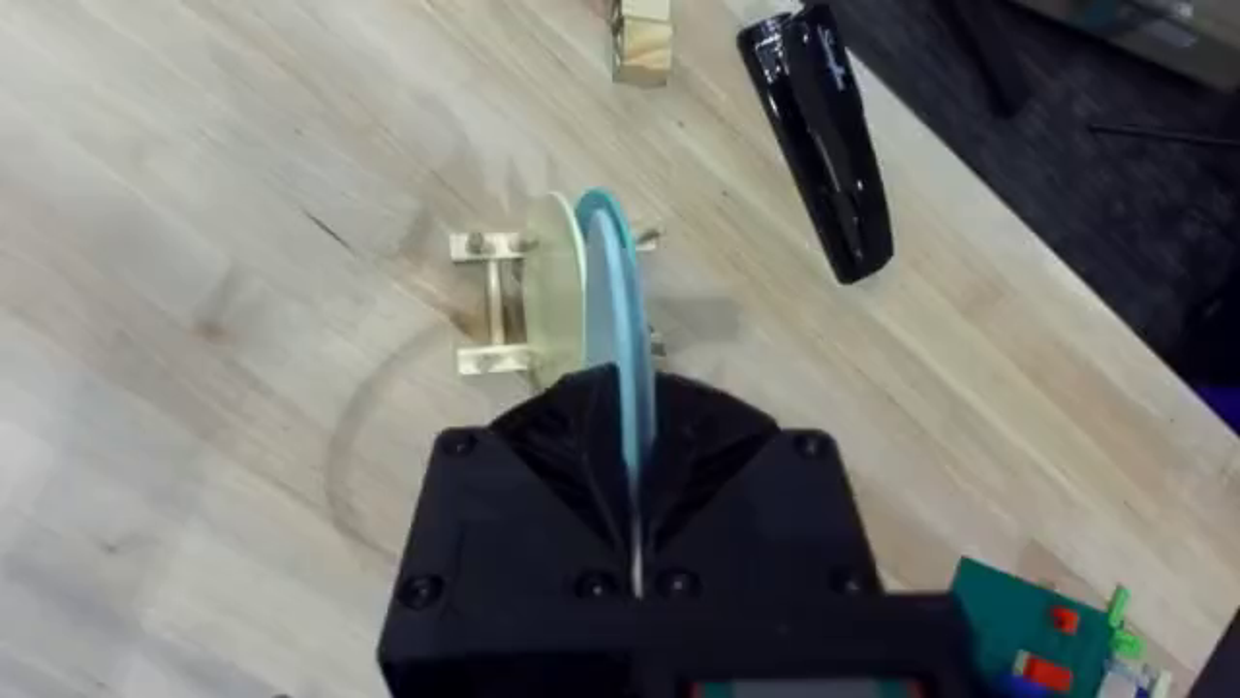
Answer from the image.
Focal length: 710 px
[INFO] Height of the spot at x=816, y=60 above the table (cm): 5.8
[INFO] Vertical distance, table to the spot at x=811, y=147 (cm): 1.6
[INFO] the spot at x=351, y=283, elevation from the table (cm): 0.0
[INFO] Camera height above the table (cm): 44.4
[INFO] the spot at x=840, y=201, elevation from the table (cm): 3.1
